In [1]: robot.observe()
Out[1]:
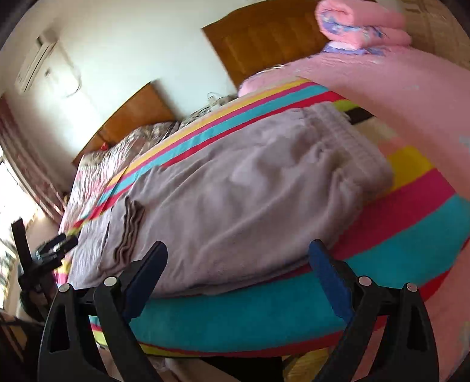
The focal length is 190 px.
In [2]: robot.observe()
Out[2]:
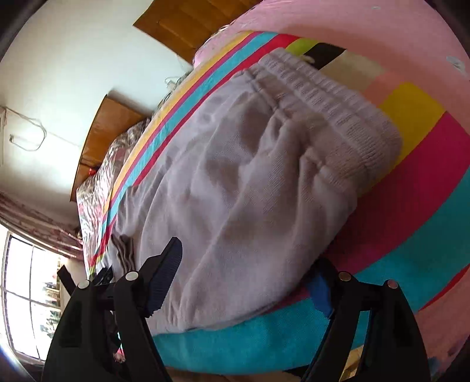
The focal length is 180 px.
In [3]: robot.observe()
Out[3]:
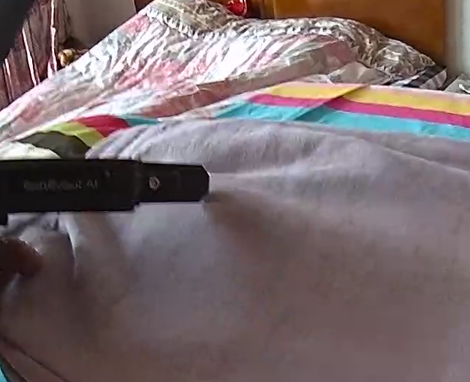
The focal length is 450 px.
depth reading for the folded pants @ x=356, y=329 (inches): 5.6
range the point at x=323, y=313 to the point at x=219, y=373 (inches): 1.7
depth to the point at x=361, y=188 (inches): 8.5
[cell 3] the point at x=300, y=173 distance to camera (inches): 9.5
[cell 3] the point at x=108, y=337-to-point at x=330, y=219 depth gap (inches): 1.2
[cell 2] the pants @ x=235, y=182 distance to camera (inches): 5.1
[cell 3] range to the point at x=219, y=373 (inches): 5.5
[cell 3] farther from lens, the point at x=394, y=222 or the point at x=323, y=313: point at x=394, y=222
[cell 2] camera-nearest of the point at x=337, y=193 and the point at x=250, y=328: point at x=337, y=193
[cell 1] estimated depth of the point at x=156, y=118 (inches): 61.1
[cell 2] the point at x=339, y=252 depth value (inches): 4.0
